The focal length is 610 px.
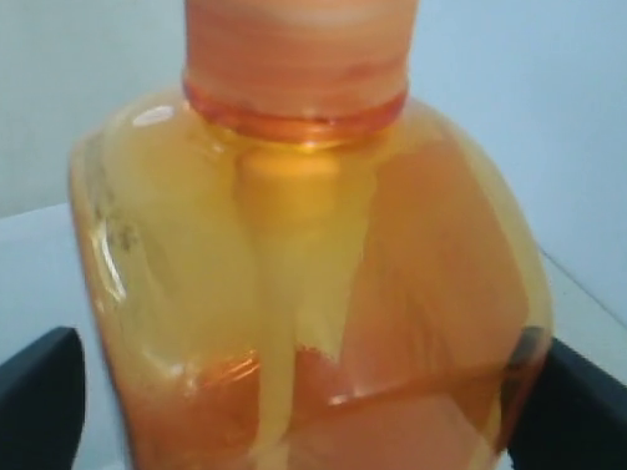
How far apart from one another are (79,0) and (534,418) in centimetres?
69.8

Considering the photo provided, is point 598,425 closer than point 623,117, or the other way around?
point 598,425

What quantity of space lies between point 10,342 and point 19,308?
23mm

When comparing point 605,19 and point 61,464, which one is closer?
point 61,464

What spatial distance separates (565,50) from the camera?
0.348m

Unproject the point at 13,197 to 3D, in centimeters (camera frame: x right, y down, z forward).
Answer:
(-19.4, -2.4, 39.4)

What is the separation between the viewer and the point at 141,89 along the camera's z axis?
51.9 cm

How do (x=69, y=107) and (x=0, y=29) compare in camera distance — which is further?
(x=0, y=29)

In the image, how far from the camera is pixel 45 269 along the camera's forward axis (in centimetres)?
34.6

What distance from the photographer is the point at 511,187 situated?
412mm

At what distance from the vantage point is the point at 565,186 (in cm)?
37.2

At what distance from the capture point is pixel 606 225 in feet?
1.161

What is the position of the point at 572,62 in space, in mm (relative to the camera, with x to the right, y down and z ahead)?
(145, -97, 346)

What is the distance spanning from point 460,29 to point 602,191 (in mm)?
150

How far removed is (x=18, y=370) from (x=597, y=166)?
332mm

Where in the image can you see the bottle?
(302, 294)

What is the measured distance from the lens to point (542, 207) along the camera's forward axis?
39.3 cm

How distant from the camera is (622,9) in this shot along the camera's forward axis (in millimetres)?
312
